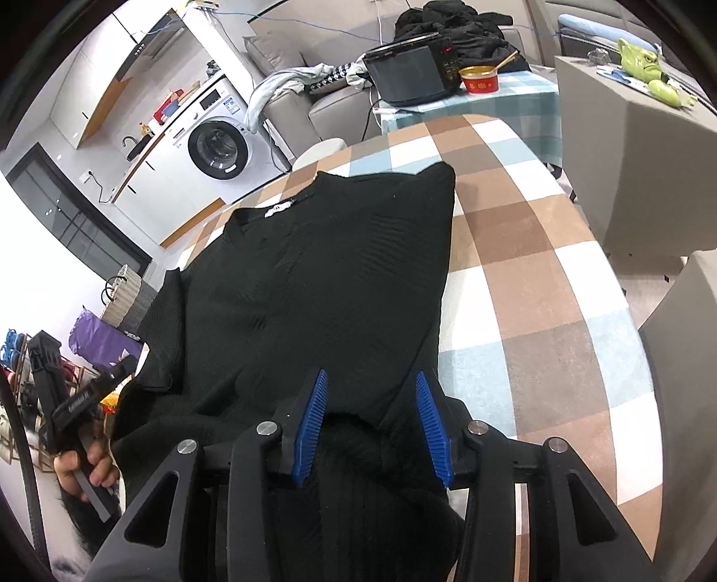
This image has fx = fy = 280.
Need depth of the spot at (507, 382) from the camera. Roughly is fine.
Estimated at 0.16 m.
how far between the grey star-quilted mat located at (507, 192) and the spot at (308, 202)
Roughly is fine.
I don't see a grey star-quilted mat.
